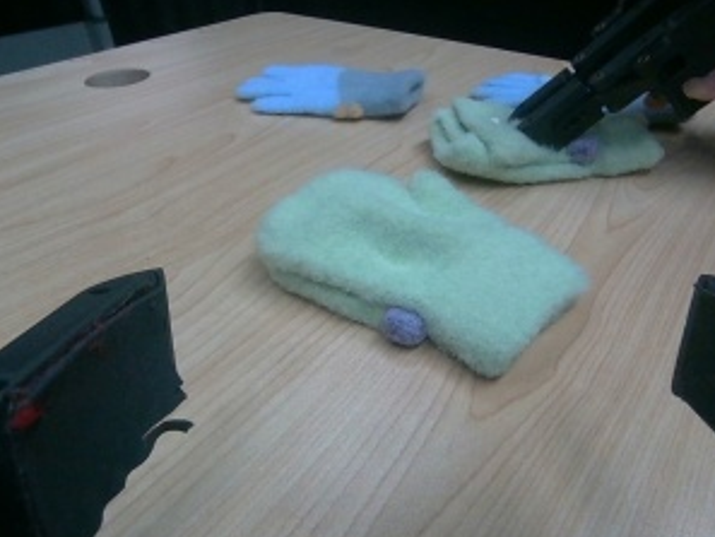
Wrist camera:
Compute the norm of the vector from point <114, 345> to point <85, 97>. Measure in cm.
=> Around 38.2 centimeters
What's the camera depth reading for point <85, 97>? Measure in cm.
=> Around 39.2 centimeters
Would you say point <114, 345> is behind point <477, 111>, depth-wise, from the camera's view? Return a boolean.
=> False
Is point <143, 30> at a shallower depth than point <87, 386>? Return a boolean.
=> False
